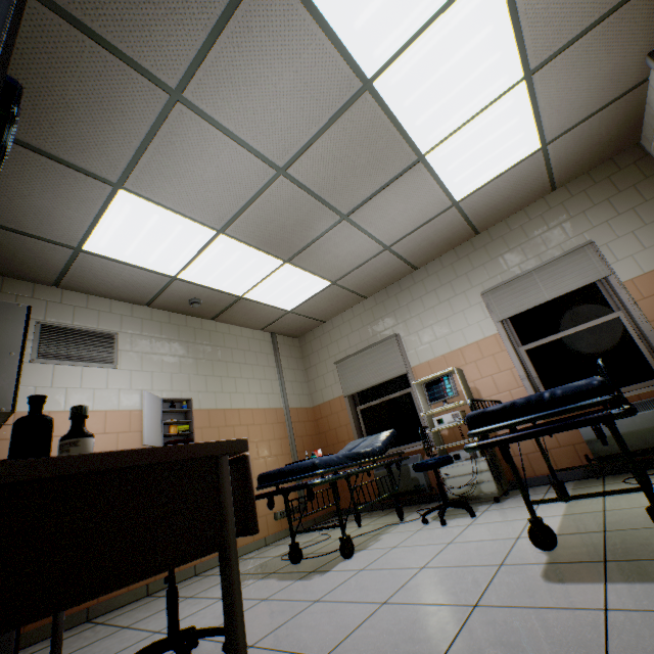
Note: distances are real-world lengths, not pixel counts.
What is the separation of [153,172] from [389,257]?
10.3 ft

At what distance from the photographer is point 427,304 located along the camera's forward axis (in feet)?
16.7

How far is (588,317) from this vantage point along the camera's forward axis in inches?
156

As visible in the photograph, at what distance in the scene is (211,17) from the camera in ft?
6.47

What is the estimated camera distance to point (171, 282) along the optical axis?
4.19m

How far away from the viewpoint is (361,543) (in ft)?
10.5

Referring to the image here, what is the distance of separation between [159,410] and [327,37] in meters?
3.91

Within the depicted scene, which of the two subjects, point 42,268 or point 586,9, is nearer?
point 586,9

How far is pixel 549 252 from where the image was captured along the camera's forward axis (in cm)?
418

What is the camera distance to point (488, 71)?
2643 millimetres

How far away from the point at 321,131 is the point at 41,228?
2714 mm

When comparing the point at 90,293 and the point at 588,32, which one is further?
the point at 90,293

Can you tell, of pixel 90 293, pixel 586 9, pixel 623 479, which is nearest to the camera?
pixel 586 9

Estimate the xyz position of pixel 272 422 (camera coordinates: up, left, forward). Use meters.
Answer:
(-1.56, 0.89, 5.34)

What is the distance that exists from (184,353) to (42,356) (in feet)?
5.15

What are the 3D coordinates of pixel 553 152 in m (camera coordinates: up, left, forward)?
(1.93, -2.51, 3.62)

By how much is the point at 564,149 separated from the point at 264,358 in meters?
5.02

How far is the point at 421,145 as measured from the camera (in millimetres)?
3146

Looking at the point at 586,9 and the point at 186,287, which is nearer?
the point at 586,9

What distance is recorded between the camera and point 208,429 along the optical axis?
14.6 feet

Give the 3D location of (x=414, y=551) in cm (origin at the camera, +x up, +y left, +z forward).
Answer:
(-173, -67, 252)

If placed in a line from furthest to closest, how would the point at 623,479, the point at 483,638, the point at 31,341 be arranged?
the point at 31,341 > the point at 623,479 > the point at 483,638

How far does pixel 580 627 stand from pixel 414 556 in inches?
55.4
